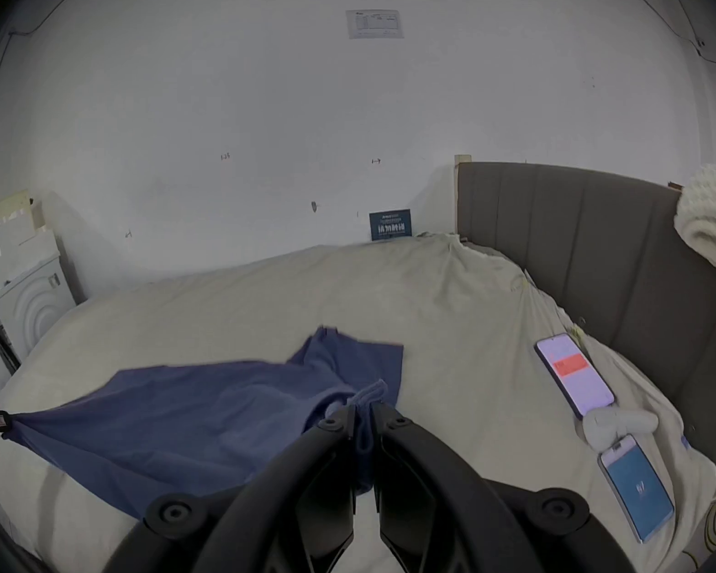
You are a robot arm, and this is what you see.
### What's the distance from my viewpoint to the surface at (493, 168)?
66.3cm

### Which one is deeper in the image, the surface at (517, 142) or the surface at (176, 349)?
the surface at (517, 142)

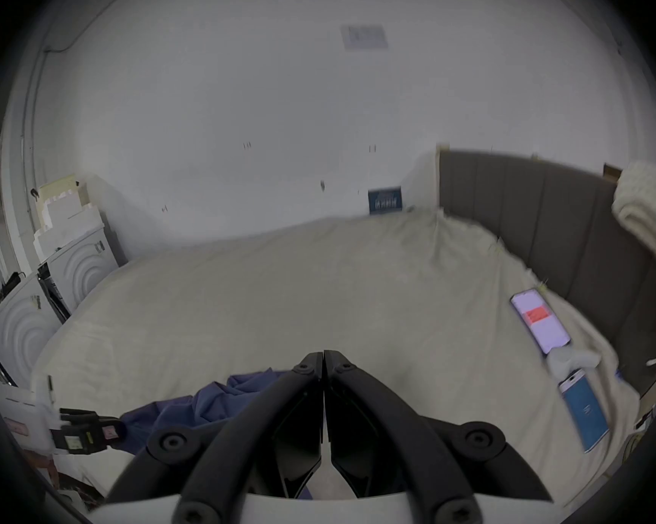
### What's the distance from my viewpoint to the surface at (426, 326)?
37.1cm

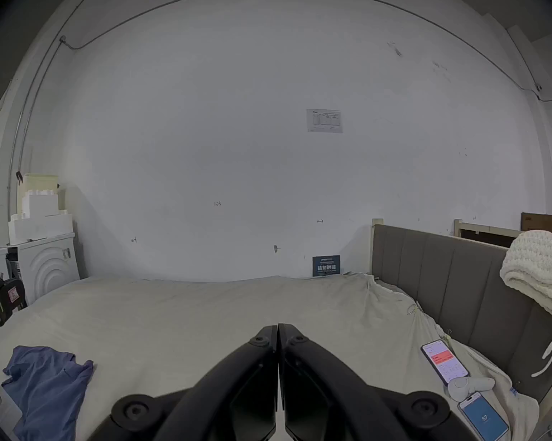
### What's the distance from my viewpoint to the surface at (156, 158)?
117.1cm

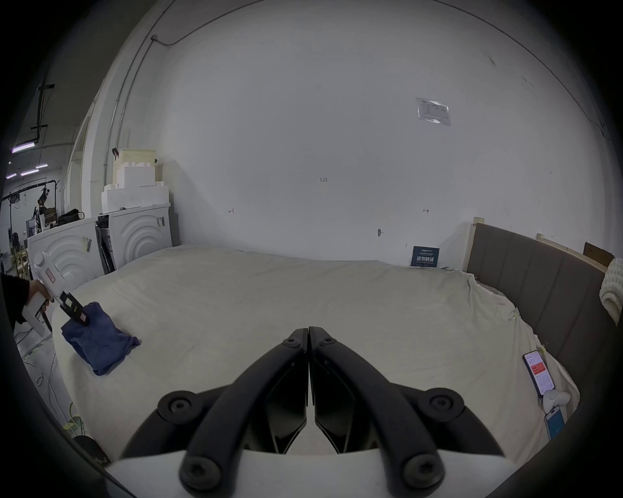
### What's the distance from my viewpoint to the surface at (295, 203)?
108.7cm

